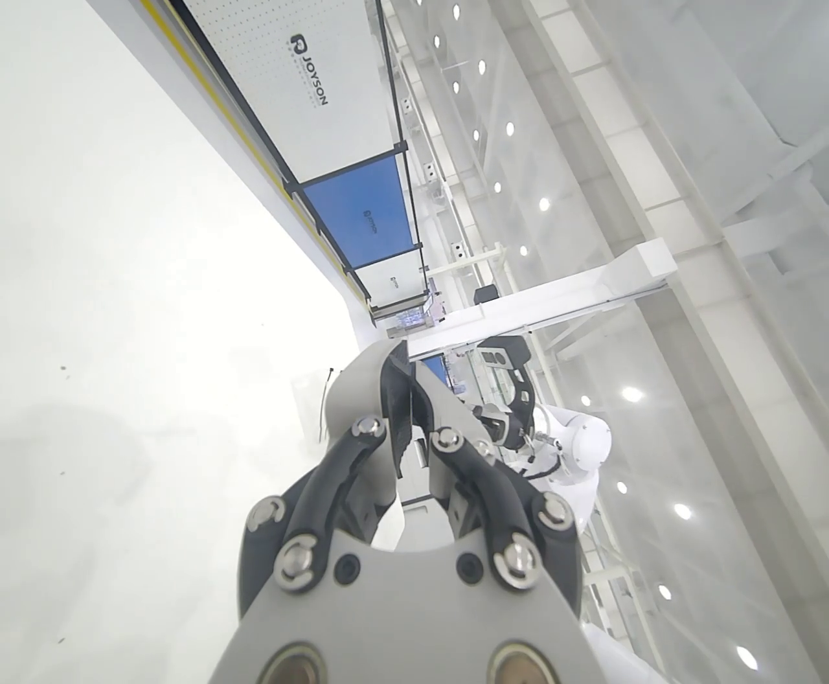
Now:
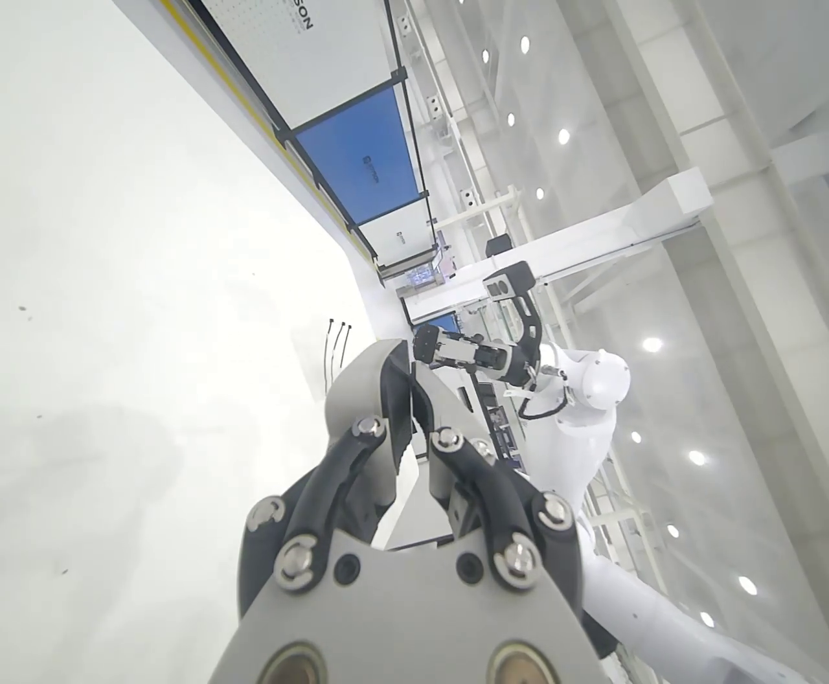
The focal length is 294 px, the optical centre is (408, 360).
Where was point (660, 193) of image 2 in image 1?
[630, 258]
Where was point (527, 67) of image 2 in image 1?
[512, 146]
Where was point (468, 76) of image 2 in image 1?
[460, 150]
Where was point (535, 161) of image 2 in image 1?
[519, 223]
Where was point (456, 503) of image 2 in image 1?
on the gripper
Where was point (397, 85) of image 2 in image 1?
[399, 155]
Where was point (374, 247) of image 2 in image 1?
[368, 289]
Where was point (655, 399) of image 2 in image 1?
[637, 449]
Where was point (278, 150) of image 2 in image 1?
[285, 199]
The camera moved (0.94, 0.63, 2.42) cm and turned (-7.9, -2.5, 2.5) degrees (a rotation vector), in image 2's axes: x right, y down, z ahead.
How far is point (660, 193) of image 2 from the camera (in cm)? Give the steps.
Same point in image 1: (630, 258)
Lens distortion: small
Without the rotation = (630, 258) rotated by (7.9, 2.5, -2.5) degrees = (660, 194)
Shift in y = 194 − 193 = 1 px, too small to triangulate
Depth ≈ 235.9 cm
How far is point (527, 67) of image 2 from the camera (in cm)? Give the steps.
Same point in image 1: (512, 146)
Lens distortion: too large to triangulate
Depth ≈ 370.8 cm
